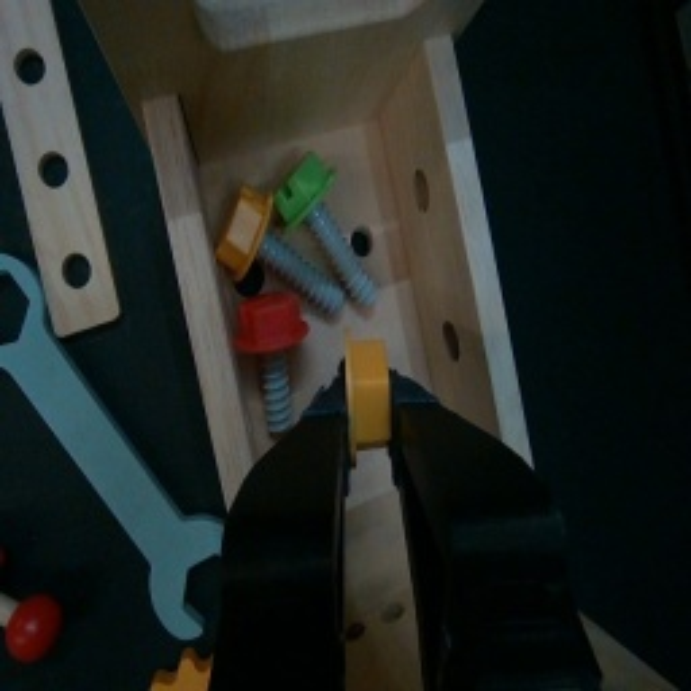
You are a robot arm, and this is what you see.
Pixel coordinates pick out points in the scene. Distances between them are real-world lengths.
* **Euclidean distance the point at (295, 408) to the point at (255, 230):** 7.1 cm
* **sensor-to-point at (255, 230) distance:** 17.1 cm
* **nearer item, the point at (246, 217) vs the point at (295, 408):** the point at (246, 217)
